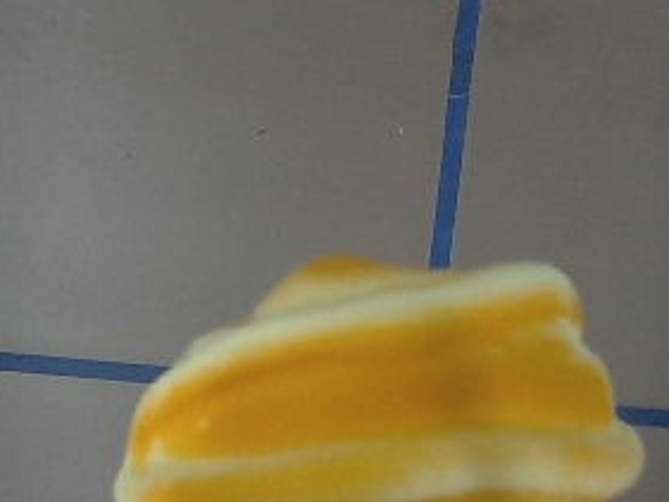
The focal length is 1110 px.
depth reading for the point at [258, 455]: 137 mm
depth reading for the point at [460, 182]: 546 mm
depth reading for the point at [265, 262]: 552 mm
